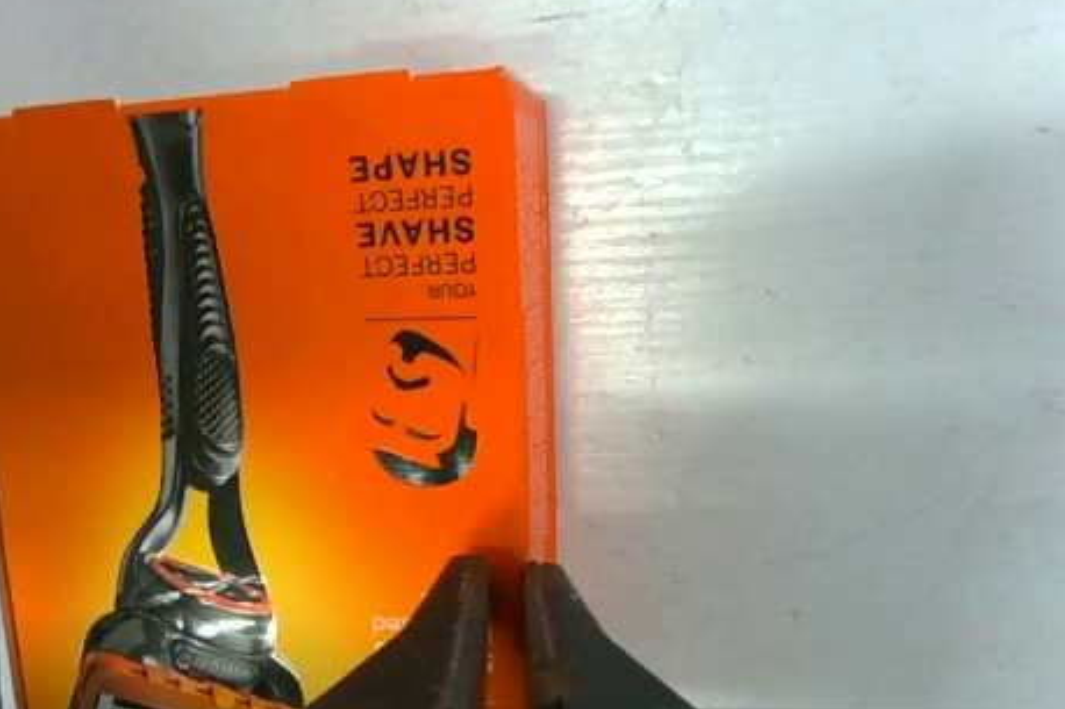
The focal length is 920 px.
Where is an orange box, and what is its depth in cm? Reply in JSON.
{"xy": [319, 296], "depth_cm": 14.2}
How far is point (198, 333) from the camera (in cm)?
14.7
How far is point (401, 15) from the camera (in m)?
0.155
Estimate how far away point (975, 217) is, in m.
0.141
